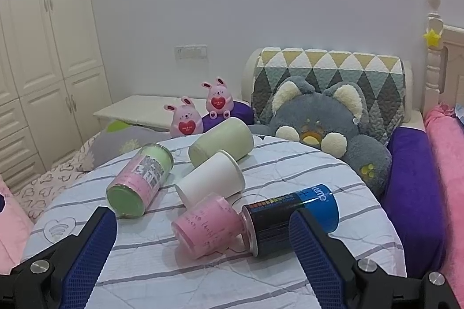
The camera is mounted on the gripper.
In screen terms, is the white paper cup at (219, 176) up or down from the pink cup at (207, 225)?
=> up
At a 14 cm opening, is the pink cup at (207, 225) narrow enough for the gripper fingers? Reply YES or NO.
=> YES
